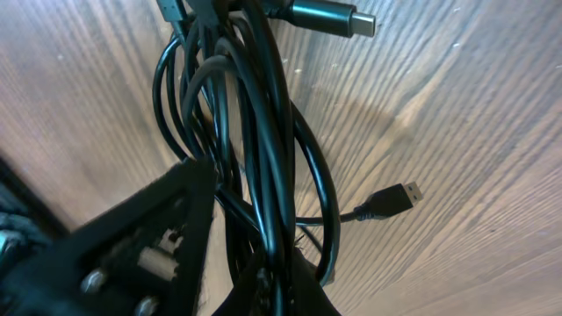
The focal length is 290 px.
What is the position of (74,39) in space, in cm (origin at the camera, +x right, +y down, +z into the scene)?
(-13.5, -7.7, 18.4)

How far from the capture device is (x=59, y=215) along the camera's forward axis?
0.389m

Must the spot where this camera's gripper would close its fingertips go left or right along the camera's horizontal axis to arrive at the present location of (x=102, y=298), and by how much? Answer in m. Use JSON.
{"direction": "left", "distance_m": 0.064}

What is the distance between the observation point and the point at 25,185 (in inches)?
13.30

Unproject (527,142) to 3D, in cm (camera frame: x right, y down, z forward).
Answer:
(17.1, -1.1, 19.7)

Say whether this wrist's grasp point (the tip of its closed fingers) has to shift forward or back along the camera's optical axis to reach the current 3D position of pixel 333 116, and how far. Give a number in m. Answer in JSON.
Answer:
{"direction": "forward", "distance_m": 0.107}

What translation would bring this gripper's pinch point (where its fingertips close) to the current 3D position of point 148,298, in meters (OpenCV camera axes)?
(-0.050, 0.020, 0.012)

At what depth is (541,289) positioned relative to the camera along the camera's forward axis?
1.208 ft

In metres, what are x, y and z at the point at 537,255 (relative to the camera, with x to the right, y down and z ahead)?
(0.278, 0.106, 0.307)

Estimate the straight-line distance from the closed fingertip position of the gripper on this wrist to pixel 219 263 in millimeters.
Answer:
389

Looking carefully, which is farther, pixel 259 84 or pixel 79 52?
pixel 79 52

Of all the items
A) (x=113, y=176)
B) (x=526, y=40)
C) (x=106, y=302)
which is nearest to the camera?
(x=106, y=302)

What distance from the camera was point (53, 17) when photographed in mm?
174

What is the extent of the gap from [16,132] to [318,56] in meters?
0.290

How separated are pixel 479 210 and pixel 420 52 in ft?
0.594

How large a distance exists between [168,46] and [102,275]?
125 mm

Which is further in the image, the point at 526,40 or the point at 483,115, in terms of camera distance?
the point at 483,115

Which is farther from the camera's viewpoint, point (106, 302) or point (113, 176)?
point (113, 176)

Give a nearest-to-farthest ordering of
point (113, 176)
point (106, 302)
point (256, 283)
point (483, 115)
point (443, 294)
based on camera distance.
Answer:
point (256, 283) < point (106, 302) < point (483, 115) < point (113, 176) < point (443, 294)

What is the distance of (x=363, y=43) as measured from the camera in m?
0.160

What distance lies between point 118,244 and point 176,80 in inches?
4.73

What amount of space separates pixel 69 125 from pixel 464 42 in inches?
11.88

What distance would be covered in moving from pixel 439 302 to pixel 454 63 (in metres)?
0.434

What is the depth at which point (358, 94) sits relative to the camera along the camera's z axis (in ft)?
0.609

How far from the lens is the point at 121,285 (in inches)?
4.19

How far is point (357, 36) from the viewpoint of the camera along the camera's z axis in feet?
0.518

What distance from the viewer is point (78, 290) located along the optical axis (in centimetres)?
9.9
